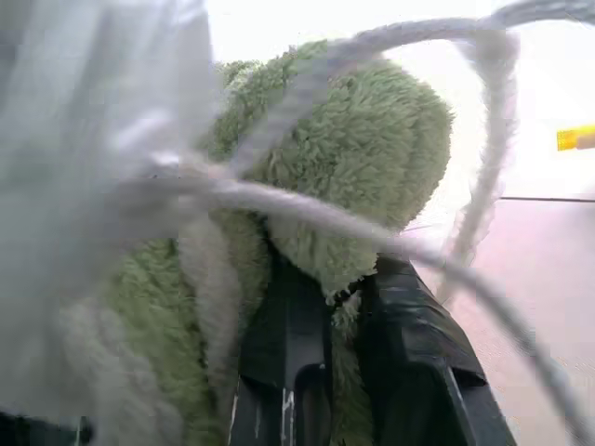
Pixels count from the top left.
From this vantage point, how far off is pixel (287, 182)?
The camera depth at pixel (287, 182) is 68 mm.
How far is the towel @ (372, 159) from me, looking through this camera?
The distance between the camera and the towel @ (372, 159) comes out to 63 mm.
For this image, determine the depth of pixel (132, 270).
The camera depth at pixel (132, 270) is 70 mm.
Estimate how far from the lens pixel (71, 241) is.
The depth of pixel (71, 241) is 87 mm.
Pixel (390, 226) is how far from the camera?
Pixel (390, 226) has a depth from the camera of 67 mm.
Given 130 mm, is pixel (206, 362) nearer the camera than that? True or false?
True.
